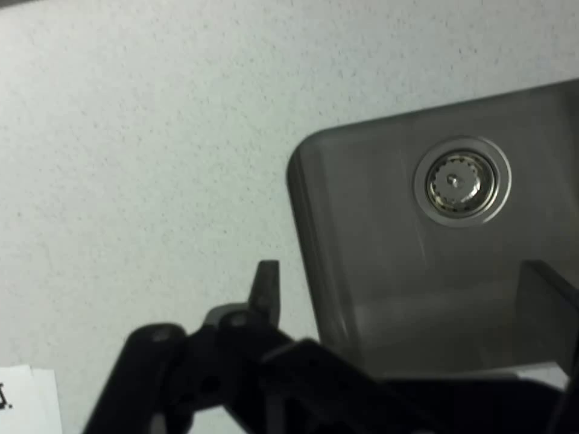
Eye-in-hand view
Check whether the distance from the camera to the spot at pixel (80, 49) is below 60 centimetres. (Y/N) Answer: Y
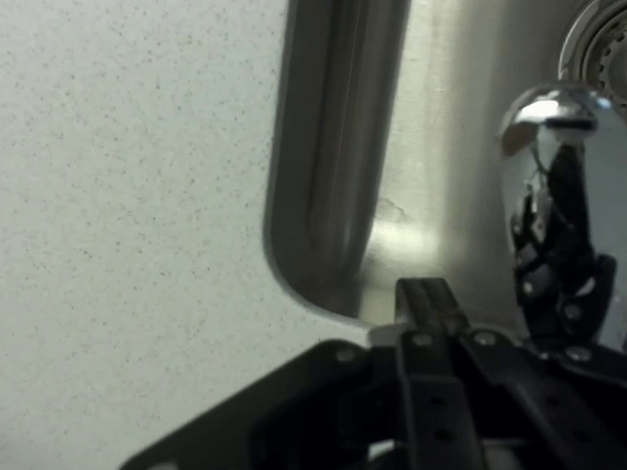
Check whether the distance from the camera to the spot at pixel (110, 256) is below 20 centimetres. (Y/N) Answer: N
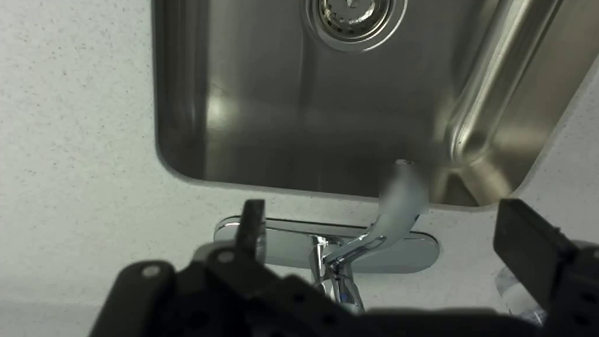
Check whether the distance from the camera to the spot at pixel (568, 174) is below 60 centimetres. (Y/N) Answer: Y
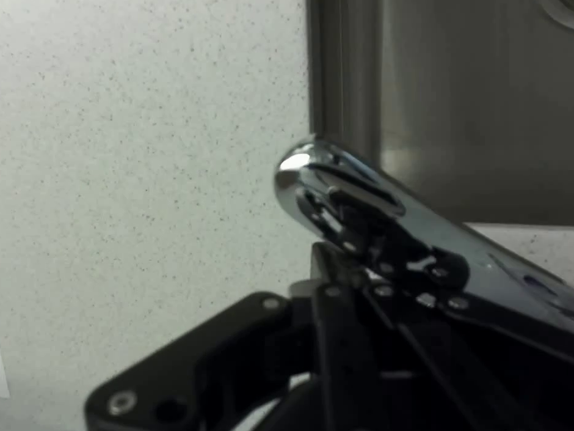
Check whether the distance from the camera to the spot at pixel (461, 408) is below 20 centimetres. (Y/N) Answer: Y
